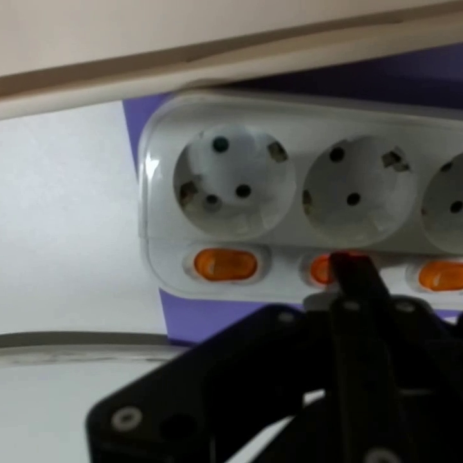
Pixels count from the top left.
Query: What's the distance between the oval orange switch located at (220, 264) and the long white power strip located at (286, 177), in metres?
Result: Approximately 0.037 m.
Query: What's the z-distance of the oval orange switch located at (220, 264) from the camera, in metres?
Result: Approximately 0.162 m.
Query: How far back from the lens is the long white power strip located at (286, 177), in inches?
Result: Approximately 6.1 in.
